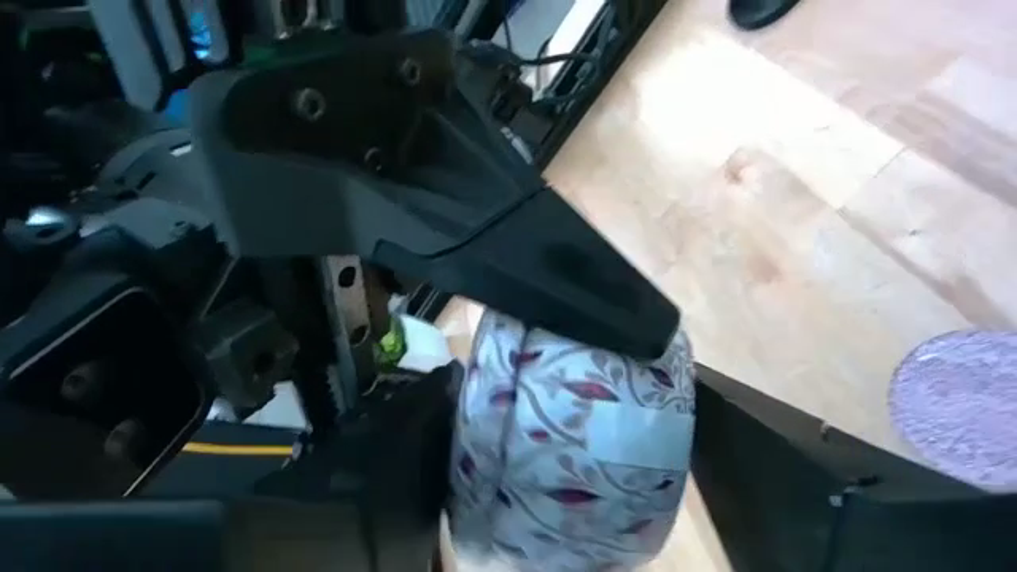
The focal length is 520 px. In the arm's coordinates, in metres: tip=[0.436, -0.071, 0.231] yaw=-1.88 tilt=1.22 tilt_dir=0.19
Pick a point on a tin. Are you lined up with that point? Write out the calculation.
Tin: pixel (574, 437)
Going straight down, the gripper lands at: (963, 518)
Offset right in the picture ≈ 0.018 m, ignoring height (the point only appears left of the landing spot because of the viewpoint)
Offset up in the picture ≈ -0.020 m, ignoring height (the point only appears above the landing spot because of the viewpoint)
Picture right, in the arm's axes = (cos(yaw), sin(yaw)) = (cos(-1.88), sin(-1.88)) = (-0.304, -0.953)
Picture up, in the arm's axes = (-sin(yaw), cos(yaw)) = (0.953, -0.304)
Move = offset right × picture right + offset up × picture up = 0.018 × (-0.304, -0.953) + (-0.020) × (0.953, -0.304) = (-0.025, -0.011) m
New position = tip + move = (0.436, -0.071) + (-0.025, -0.011) = (0.411, -0.082) m
Length of the move = √((-0.025)² + (-0.011)²) = 0.027 m
Lined up (within 0.02 m)? 0.027 ≥ 0.02, so no
